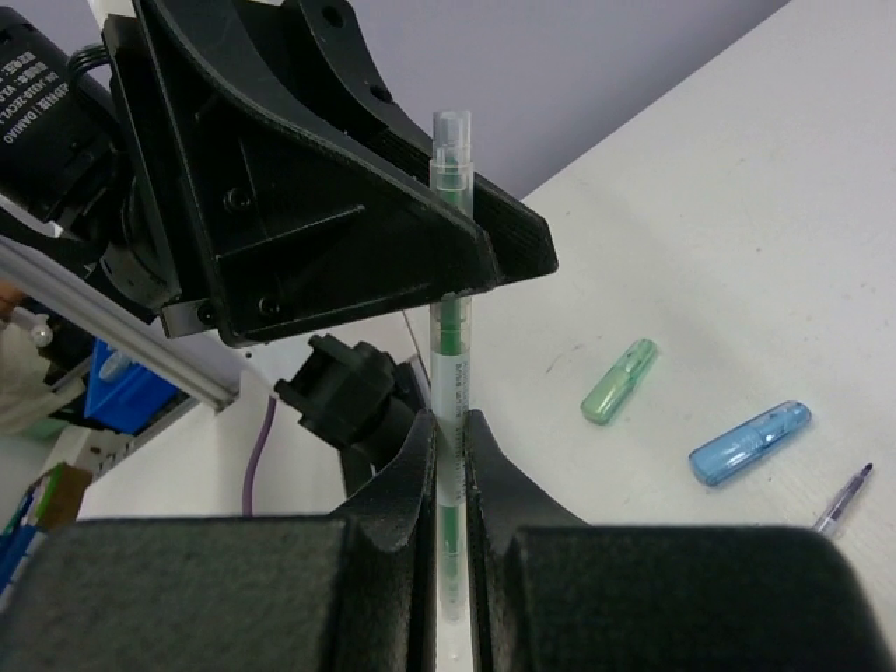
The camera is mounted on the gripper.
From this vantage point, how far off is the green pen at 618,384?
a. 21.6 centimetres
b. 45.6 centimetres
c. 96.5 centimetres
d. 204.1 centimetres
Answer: b
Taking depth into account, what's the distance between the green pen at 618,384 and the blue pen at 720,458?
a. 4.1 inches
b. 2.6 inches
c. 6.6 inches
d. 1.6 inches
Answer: a
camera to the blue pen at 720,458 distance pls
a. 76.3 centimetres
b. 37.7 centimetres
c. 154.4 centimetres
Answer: b
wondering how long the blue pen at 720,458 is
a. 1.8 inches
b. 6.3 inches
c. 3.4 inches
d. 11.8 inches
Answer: c
